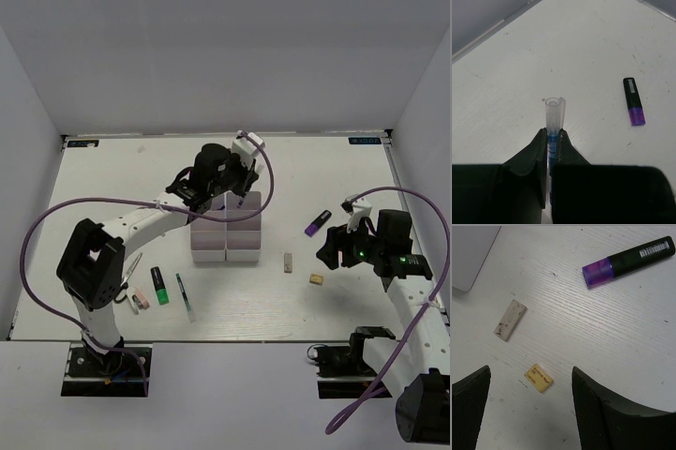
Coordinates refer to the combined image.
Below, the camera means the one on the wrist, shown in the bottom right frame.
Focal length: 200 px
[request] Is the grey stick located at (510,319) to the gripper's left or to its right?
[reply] Left, as far as I can tell.
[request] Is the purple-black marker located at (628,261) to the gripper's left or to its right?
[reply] Right, as far as I can tell.
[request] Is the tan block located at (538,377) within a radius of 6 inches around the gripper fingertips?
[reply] Yes.
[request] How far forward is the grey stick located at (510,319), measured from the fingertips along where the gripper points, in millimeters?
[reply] Approximately 115 millimeters.
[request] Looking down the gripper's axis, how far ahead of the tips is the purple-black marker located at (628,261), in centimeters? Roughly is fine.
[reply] About 14 centimeters, forward only.
